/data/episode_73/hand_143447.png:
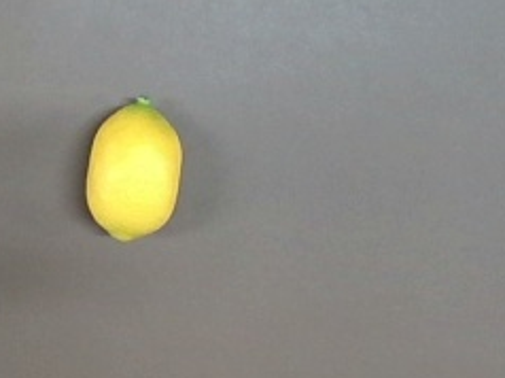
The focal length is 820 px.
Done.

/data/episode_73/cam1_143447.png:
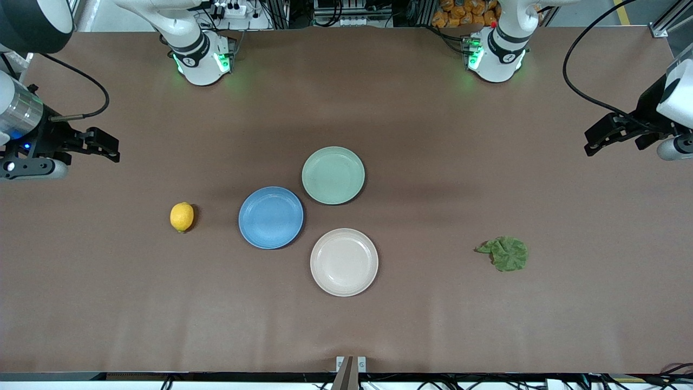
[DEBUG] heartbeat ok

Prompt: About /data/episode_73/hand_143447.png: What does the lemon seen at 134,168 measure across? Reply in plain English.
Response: Looks like 60 mm.

